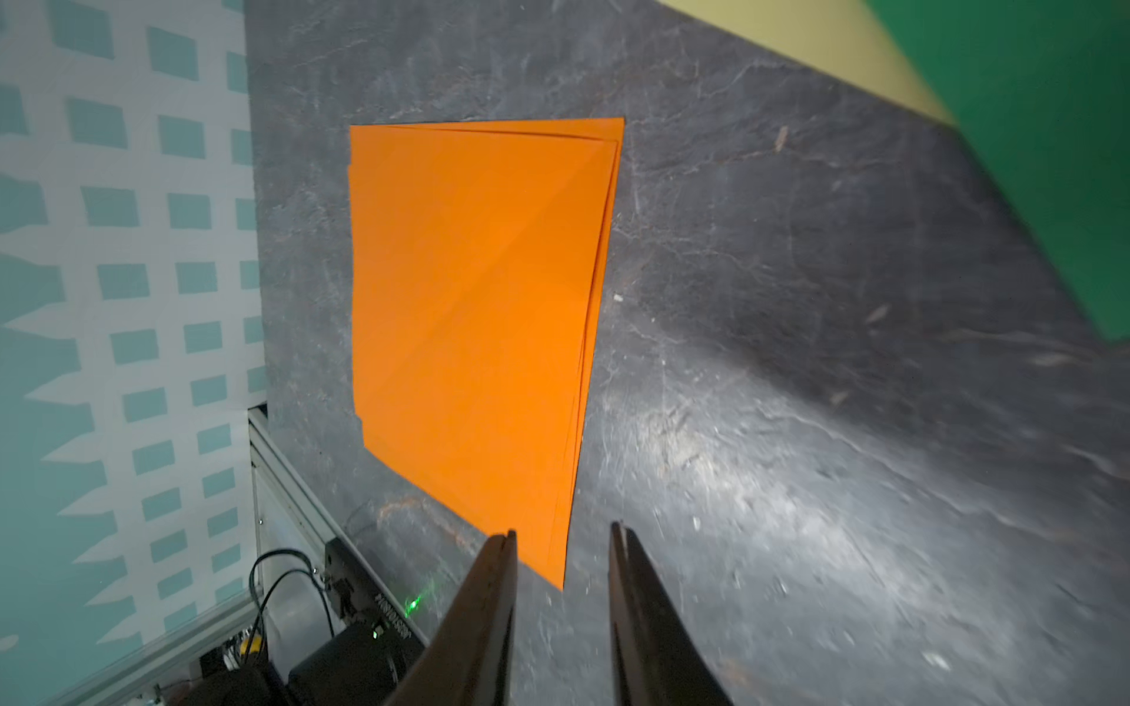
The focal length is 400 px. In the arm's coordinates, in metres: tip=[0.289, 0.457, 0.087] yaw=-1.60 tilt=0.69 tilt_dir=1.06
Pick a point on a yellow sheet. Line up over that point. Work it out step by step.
Yellow sheet: pixel (826, 33)
Going straight down, the gripper lands at: (671, 455)
Offset right in the picture ≈ 0.038 m
Offset up in the picture ≈ 0.126 m
Picture right, in the arm's axes = (cos(yaw), sin(yaw)) = (cos(-1.60), sin(-1.60)) = (-0.029, -1.000)
Picture up, in the arm's axes = (-sin(yaw), cos(yaw)) = (1.000, -0.029)
Move = offset right · picture right + offset up · picture up = 0.038 · (-0.029, -1.000) + 0.126 · (1.000, -0.029) = (0.125, -0.042) m
Goal = tip + move = (0.289, 0.457) + (0.125, -0.042) = (0.414, 0.415) m
Distance to move = √(0.125² + (-0.042)²) = 0.132 m
Lined up to begin with (within 0.02 m)? 0.132 ≥ 0.02, so no
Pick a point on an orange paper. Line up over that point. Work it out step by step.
Orange paper: pixel (480, 202)
Going straight down, the gripper lands at: (671, 455)
Offset right in the picture ≈ -0.098 m
Offset up in the picture ≈ 0.096 m
Picture right, in the arm's axes = (cos(yaw), sin(yaw)) = (cos(-1.60), sin(-1.60)) = (-0.029, -1.000)
Picture up, in the arm's axes = (-sin(yaw), cos(yaw)) = (1.000, -0.029)
Move = offset right · picture right + offset up · picture up = -0.098 · (-0.029, -1.000) + 0.096 · (1.000, -0.029) = (0.099, 0.095) m
Goal = tip + move = (0.289, 0.457) + (0.099, 0.095) = (0.388, 0.552) m
Distance to move = √(0.099² + 0.095²) = 0.137 m
Lined up to begin with (within 0.02 m)? 0.137 ≥ 0.02, so no
